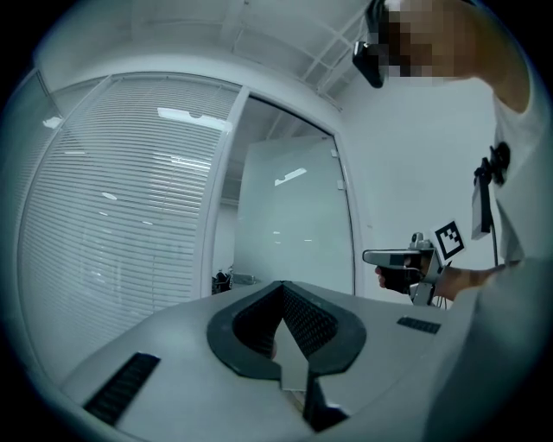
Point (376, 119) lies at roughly ninety-seven centimetres from the camera.
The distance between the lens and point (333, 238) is eighty-nine centimetres.
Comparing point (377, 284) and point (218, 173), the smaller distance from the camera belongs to point (218, 173).
